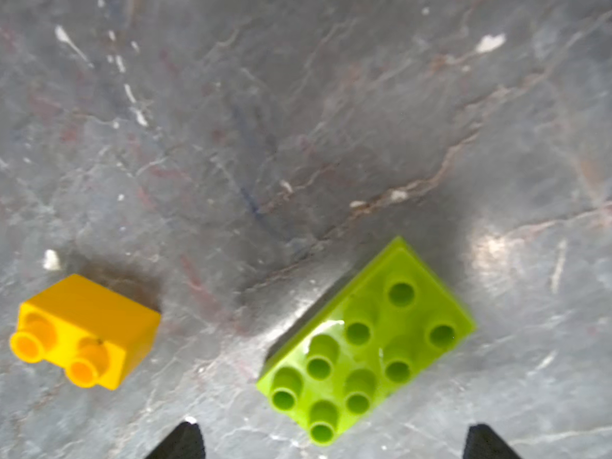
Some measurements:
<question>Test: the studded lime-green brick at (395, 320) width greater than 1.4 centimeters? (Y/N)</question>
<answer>Y</answer>
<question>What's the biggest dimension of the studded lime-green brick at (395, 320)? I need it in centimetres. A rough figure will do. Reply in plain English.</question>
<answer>The maximum extent of the studded lime-green brick at (395, 320) is roughly 6 centimeters.</answer>
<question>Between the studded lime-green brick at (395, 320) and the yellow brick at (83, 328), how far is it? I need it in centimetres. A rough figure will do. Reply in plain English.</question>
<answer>In the real scene, the yellow brick at (83, 328) and the studded lime-green brick at (395, 320) are separated by 9 centimeters, point to point.</answer>
